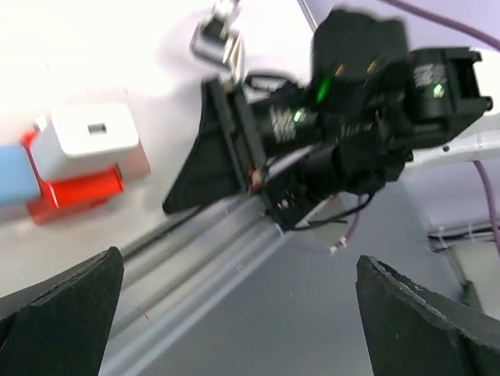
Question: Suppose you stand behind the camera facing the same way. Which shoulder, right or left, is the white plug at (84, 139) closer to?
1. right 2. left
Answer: 2

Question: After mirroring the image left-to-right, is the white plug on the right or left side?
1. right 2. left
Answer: 1

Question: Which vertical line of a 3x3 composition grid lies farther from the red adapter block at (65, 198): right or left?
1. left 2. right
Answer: 2

